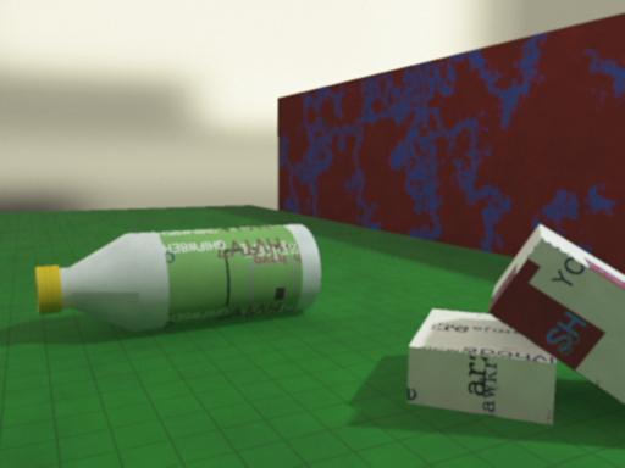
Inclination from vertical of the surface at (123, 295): 4 deg
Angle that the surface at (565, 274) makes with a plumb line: 0 deg
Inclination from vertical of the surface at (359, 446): 90 deg
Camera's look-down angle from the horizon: 7 deg
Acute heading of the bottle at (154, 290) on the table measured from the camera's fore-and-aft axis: 62 deg
